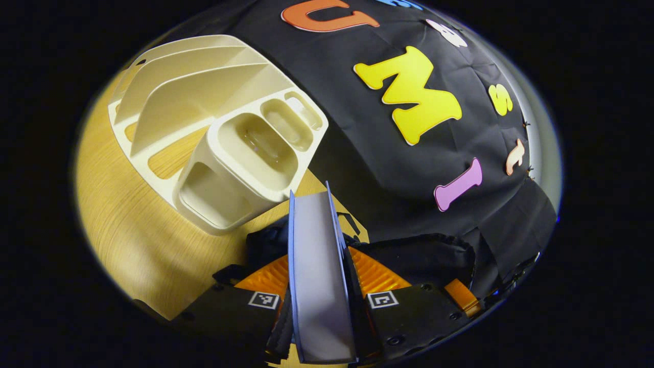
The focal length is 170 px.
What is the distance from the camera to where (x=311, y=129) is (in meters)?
0.234

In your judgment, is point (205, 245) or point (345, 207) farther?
point (345, 207)

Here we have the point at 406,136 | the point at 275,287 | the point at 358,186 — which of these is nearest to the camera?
the point at 275,287

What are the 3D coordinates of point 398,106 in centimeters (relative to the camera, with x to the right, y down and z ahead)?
(23.1, -29.0, 42.0)

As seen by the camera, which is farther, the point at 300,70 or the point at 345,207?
the point at 345,207

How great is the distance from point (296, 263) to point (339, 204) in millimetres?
525

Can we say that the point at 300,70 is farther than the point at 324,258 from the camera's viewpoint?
Yes

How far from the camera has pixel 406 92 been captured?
387mm

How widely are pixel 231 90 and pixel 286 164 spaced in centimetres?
23.2

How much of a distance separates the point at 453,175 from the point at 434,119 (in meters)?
0.258

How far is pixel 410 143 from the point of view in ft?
1.592

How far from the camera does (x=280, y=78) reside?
0.217m

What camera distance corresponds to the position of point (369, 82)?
380mm

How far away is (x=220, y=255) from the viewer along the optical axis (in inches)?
6.63

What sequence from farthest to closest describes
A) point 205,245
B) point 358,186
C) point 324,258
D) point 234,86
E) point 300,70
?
point 358,186, point 300,70, point 234,86, point 205,245, point 324,258

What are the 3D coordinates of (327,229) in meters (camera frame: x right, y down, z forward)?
(0.001, 0.039, 0.122)

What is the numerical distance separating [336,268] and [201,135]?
0.319 meters

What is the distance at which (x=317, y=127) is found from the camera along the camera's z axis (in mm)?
260

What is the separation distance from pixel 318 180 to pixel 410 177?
339 millimetres

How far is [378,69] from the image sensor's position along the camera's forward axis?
348 millimetres

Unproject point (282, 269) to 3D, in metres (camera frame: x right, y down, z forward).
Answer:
(-0.034, 0.073, 0.106)

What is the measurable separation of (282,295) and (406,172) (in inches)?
22.65

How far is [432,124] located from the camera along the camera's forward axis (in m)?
0.436
